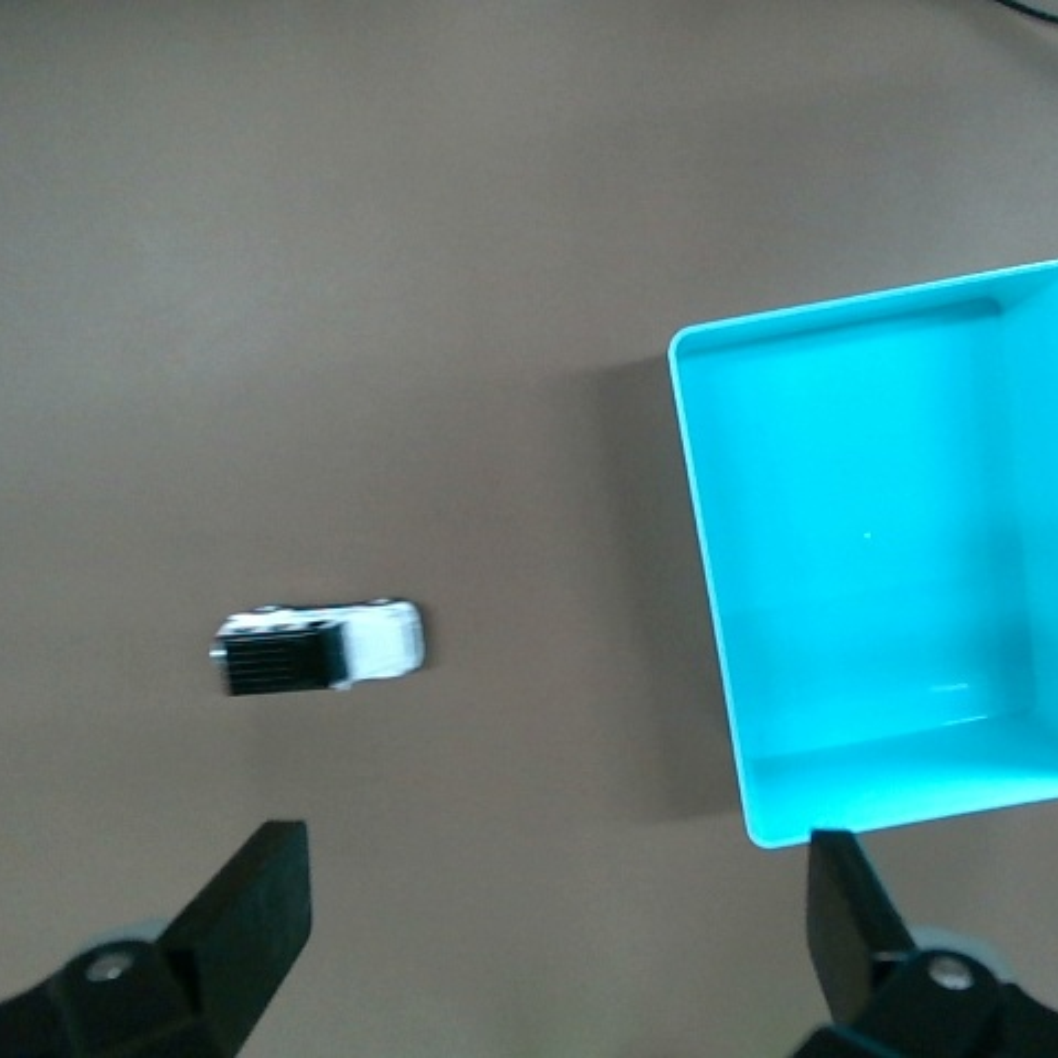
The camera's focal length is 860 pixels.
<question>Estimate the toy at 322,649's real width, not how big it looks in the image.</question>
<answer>~2 inches</answer>
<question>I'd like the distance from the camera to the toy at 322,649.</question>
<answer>~22 inches</answer>
